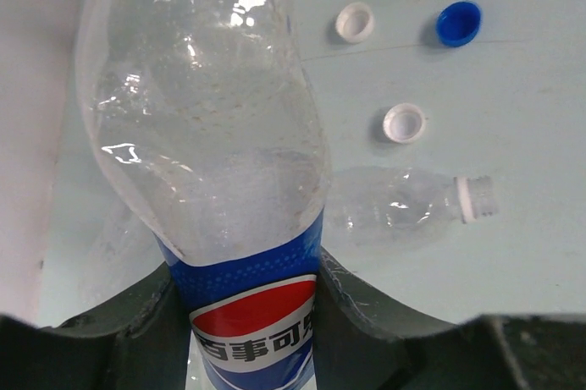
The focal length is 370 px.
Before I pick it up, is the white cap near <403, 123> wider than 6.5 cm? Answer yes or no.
no
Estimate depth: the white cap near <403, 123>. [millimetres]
300 mm from the camera.
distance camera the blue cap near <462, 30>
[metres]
About 0.278 m.
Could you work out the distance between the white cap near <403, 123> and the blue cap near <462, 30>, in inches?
Approximately 3.2 in.
